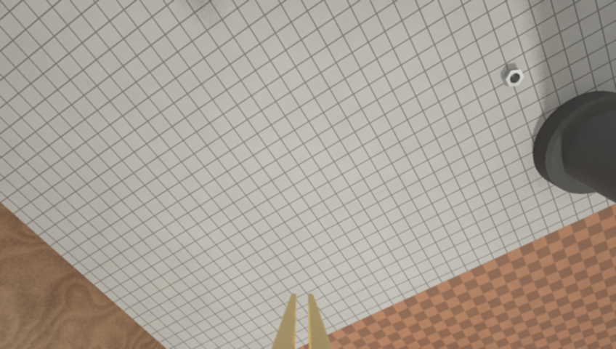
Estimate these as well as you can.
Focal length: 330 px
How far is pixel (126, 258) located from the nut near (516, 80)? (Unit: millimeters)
403 millimeters
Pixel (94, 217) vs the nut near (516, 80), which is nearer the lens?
The nut near (516, 80)
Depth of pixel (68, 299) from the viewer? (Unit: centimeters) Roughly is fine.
39 centimeters
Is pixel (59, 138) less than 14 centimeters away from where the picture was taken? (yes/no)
No
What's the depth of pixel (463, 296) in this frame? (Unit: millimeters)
1353 millimeters
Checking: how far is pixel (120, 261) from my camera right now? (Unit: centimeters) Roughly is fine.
34 centimeters
